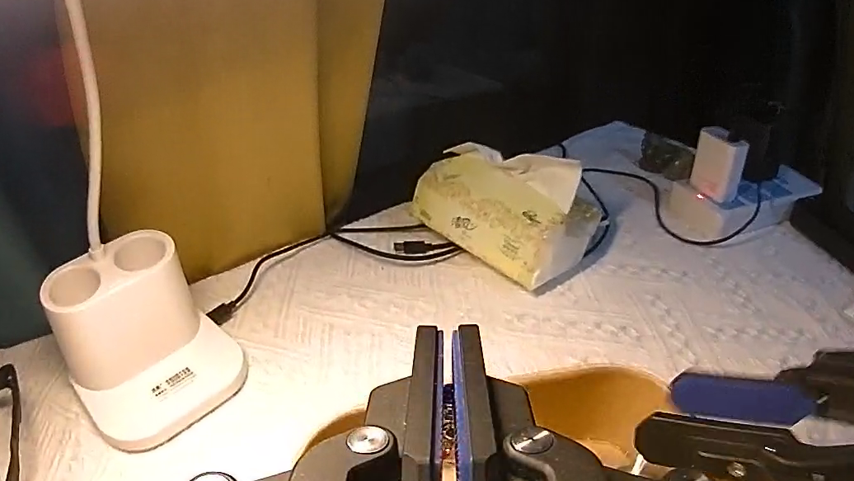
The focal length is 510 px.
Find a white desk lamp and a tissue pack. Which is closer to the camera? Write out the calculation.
White desk lamp: at (141, 367), depth ~ 24.5 cm
Tissue pack: at (516, 214), depth ~ 33.8 cm
Depths: 24.5 < 33.8
Closer: white desk lamp
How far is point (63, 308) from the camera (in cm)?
20.5
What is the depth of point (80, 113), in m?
0.25
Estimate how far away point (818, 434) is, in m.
0.22
